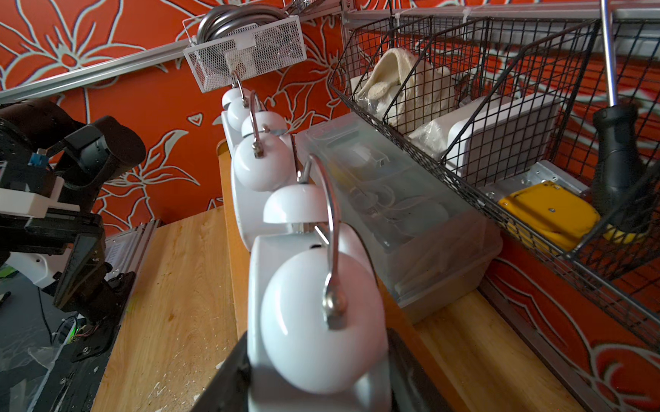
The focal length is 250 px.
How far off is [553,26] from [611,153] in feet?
0.43

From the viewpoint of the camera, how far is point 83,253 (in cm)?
30.8

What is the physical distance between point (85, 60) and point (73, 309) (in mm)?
527

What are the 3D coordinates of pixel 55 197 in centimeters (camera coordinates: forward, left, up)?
(26.8, 30.6, 0.9)

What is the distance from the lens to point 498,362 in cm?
39.0

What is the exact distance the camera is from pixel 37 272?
0.44 metres

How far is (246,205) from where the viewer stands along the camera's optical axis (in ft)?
0.53

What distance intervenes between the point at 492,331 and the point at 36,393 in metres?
0.83

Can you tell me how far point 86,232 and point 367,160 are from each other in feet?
1.41

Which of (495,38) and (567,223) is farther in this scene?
(495,38)

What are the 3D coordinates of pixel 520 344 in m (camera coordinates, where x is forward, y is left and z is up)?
(0.402, -0.286, -0.194)

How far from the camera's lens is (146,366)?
47.1 cm

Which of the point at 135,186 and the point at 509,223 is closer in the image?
the point at 509,223

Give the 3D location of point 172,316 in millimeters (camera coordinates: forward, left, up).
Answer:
(542, 343, -224)

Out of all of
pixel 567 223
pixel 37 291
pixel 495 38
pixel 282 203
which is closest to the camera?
pixel 282 203

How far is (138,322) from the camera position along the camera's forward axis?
54.5cm

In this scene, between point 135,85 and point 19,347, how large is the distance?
626 mm

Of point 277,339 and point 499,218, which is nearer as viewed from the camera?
point 277,339

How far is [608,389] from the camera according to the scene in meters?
0.35

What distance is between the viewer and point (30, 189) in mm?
243

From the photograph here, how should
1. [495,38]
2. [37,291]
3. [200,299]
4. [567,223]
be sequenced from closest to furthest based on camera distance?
[567,223]
[495,38]
[200,299]
[37,291]

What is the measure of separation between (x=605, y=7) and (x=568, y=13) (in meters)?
0.04

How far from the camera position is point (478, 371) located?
386 mm
